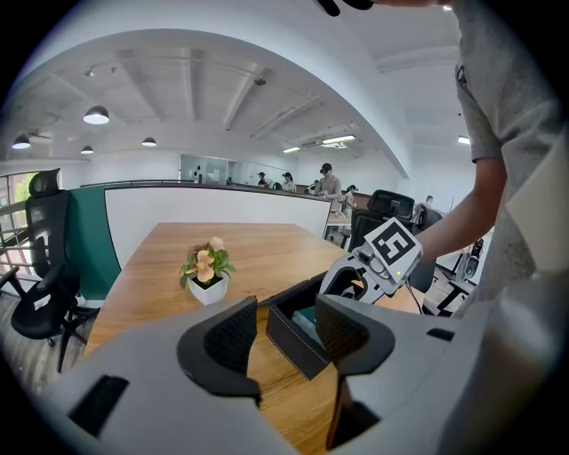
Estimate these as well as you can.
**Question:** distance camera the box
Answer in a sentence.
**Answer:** The depth is 16.9 centimetres.

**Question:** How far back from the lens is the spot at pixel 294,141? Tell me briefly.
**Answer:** Around 526.3 centimetres.

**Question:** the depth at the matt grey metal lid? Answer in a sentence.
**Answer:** I don't see the matt grey metal lid anywhere in the frame.

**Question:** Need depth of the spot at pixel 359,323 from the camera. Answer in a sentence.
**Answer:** The depth is 6.2 centimetres.

